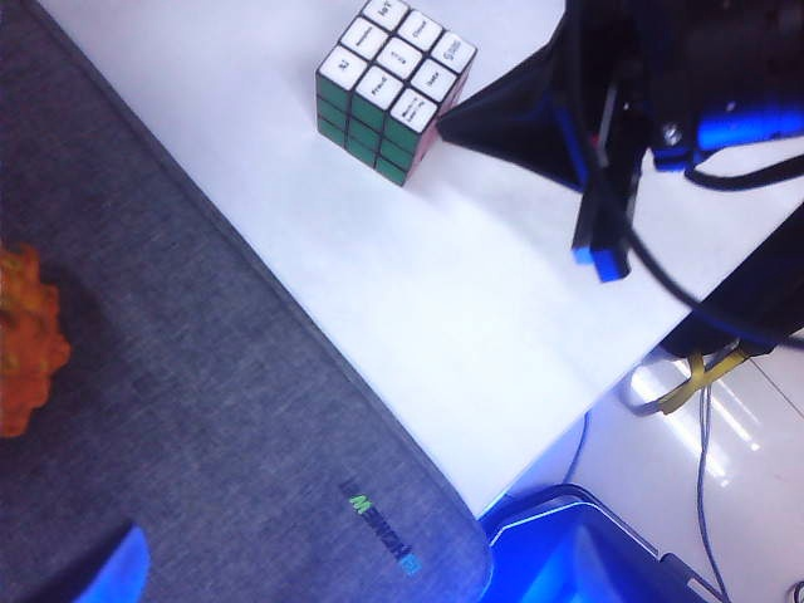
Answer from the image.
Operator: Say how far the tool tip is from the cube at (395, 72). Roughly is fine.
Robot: about 0.23 m
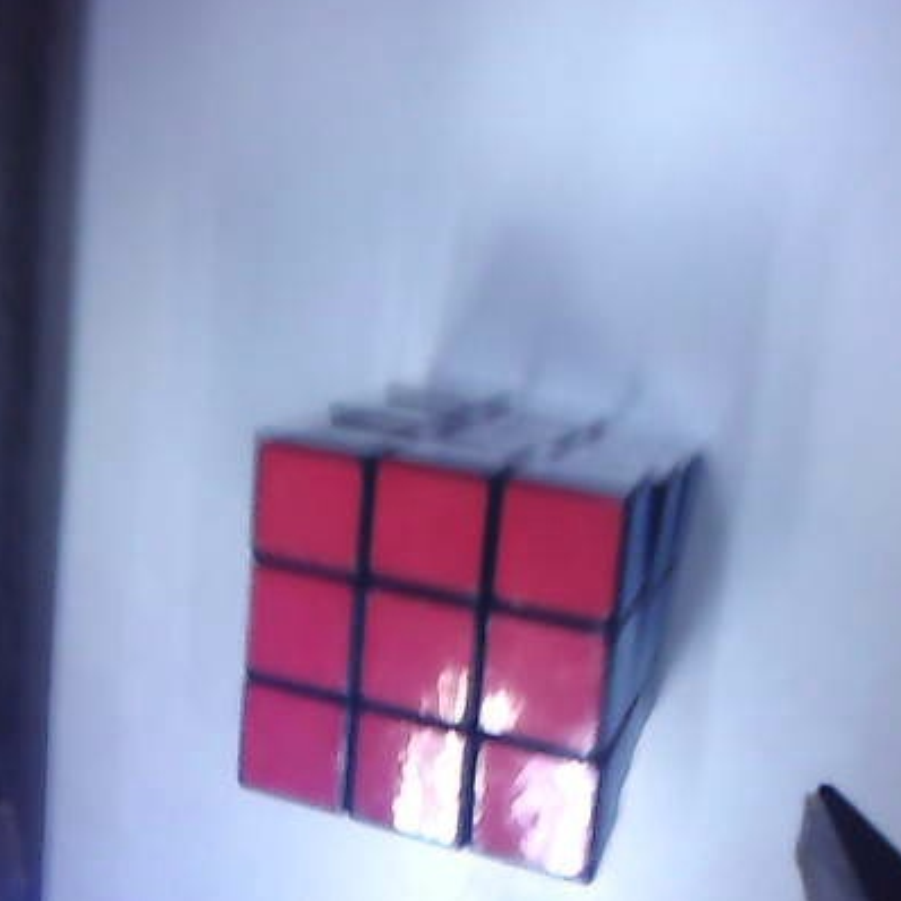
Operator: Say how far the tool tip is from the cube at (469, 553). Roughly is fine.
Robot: about 0.05 m
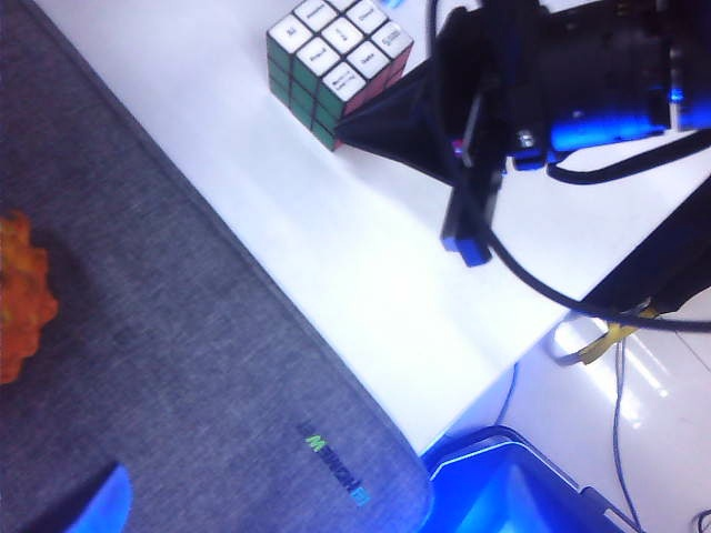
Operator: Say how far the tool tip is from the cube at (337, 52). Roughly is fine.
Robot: about 0.23 m
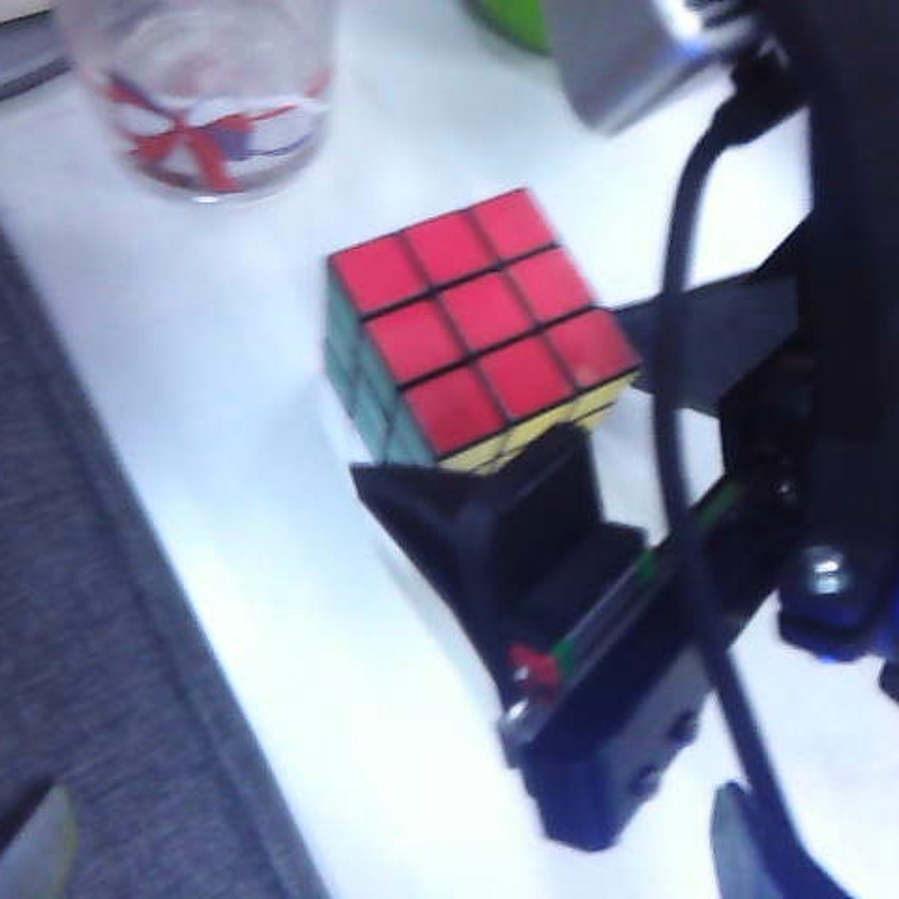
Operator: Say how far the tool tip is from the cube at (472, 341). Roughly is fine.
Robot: about 0.12 m
